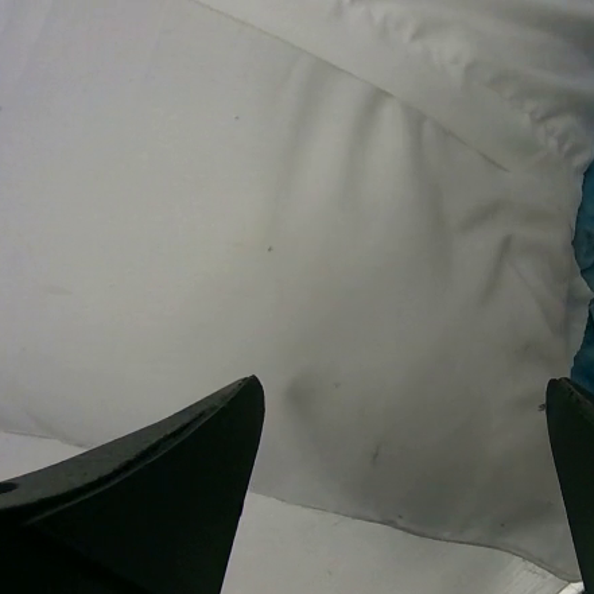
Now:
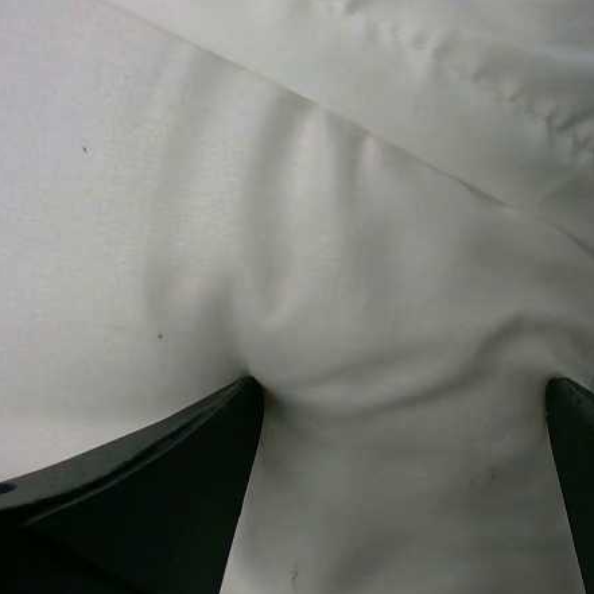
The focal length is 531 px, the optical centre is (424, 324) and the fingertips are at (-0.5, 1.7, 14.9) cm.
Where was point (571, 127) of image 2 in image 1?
[544, 121]
